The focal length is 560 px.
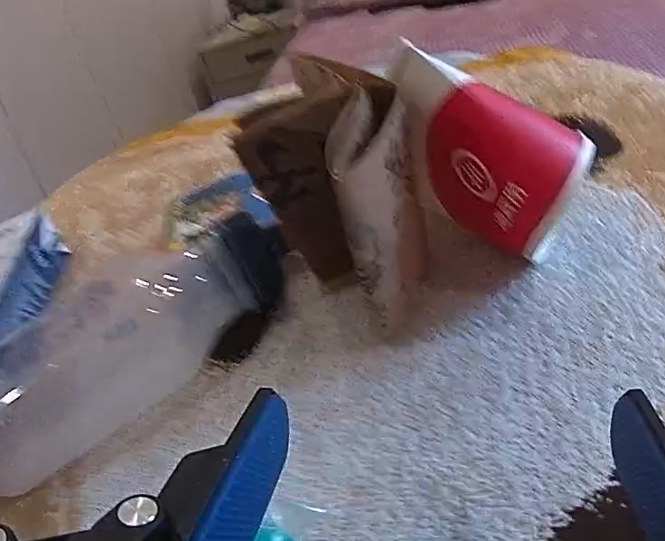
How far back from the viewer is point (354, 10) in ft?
4.55

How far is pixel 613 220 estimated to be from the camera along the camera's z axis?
20.6cm

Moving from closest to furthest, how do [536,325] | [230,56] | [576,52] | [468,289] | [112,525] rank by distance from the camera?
1. [112,525]
2. [536,325]
3. [468,289]
4. [576,52]
5. [230,56]

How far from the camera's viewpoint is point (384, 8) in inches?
52.75

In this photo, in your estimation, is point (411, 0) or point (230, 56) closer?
point (411, 0)

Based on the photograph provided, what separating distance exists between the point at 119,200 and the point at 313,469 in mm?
246

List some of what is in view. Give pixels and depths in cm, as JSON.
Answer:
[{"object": "red paper cup", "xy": [501, 173], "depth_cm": 17.6}, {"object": "bottle", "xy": [96, 346], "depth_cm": 19.3}]

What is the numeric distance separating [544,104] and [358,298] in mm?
157

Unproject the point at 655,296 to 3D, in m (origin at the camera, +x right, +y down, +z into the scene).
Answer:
(0.112, 0.009, 0.171)

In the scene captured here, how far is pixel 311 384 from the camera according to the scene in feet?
0.65

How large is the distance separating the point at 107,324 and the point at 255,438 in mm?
114

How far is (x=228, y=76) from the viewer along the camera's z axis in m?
2.07

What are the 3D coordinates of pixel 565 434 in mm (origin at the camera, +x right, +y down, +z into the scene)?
(67, 49, 148)

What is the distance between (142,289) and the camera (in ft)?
0.67

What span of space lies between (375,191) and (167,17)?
6.871ft

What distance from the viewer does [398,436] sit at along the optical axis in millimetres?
169

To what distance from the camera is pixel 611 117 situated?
0.842 feet

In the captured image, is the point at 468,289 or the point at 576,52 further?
the point at 576,52
